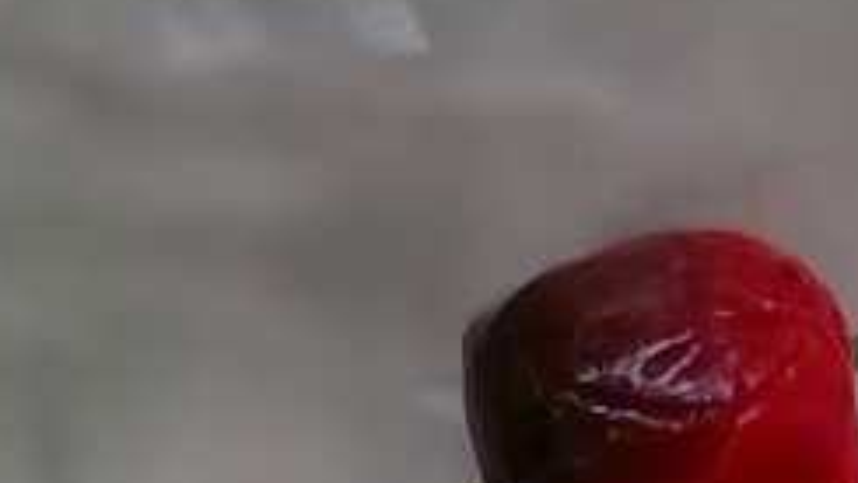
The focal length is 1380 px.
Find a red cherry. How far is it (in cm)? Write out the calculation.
Location: (663, 421)
Endpoints: (484, 476), (851, 384)
Size in the image = sqrt((851 - 484)**2 + (476 - 384)**2) = 378 px
Real size ~ 2.8 cm
Distance = focal length * real size / size in the image = 1380 * 2.8 / 378 = 10.2 cm
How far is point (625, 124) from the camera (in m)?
0.110
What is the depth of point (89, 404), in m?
0.113
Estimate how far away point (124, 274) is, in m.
0.111
